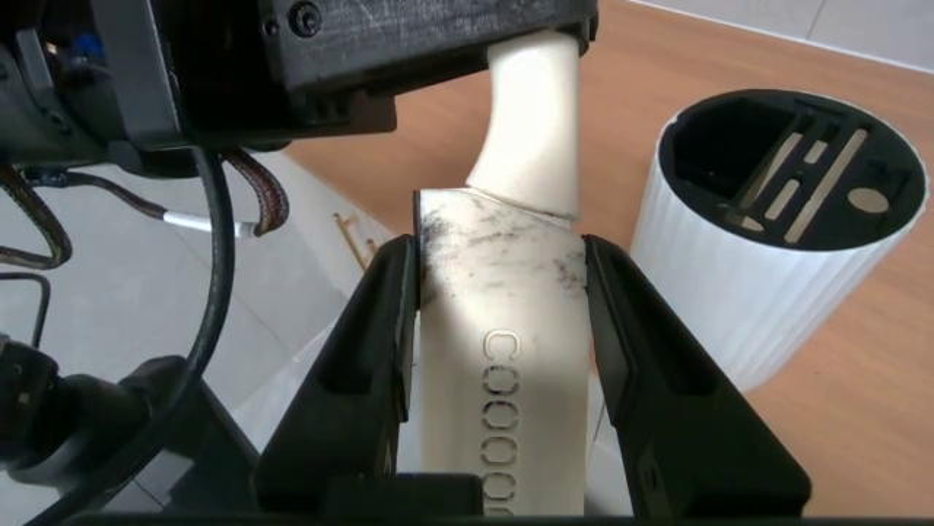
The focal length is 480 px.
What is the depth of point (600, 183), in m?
0.580
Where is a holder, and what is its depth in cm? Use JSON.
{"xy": [772, 292], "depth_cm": 28.6}
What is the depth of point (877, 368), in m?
0.406
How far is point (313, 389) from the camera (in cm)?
8.7
